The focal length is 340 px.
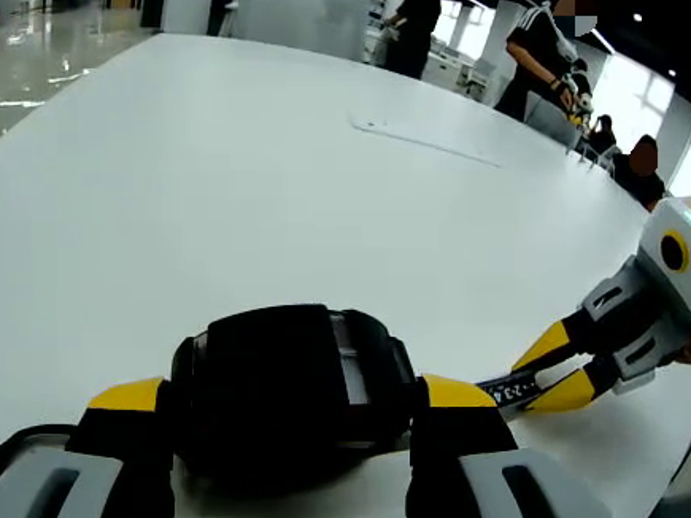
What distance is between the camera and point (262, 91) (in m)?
0.477

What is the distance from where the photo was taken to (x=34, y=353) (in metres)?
0.113

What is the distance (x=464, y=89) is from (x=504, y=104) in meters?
3.530

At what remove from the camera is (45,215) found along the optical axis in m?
0.174

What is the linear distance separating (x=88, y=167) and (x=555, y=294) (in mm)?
475

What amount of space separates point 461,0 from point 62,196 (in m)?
7.056

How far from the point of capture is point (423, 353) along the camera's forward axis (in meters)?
0.207

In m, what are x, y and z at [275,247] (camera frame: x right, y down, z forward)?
(-0.049, -0.008, 0.235)

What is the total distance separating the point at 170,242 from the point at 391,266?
163mm

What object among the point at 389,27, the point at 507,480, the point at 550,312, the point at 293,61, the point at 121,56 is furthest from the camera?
the point at 389,27

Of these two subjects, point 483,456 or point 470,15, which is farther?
point 470,15

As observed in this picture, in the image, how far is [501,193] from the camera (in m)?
0.462

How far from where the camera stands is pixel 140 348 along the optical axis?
5.77 inches

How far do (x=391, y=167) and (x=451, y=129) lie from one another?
0.333m

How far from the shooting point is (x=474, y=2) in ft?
15.156

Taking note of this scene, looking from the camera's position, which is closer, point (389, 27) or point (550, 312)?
point (550, 312)

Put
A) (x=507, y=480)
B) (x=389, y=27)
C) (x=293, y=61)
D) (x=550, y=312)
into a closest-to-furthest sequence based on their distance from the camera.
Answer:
(x=507, y=480), (x=550, y=312), (x=293, y=61), (x=389, y=27)

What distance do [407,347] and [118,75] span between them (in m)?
0.569

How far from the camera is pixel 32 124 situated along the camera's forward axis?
239 millimetres

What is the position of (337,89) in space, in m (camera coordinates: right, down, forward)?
(-0.010, -0.330, 0.601)

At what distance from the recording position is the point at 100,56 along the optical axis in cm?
240.7

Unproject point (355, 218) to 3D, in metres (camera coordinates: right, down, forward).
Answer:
(0.008, -0.035, 0.291)

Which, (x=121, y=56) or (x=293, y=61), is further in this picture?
(x=293, y=61)
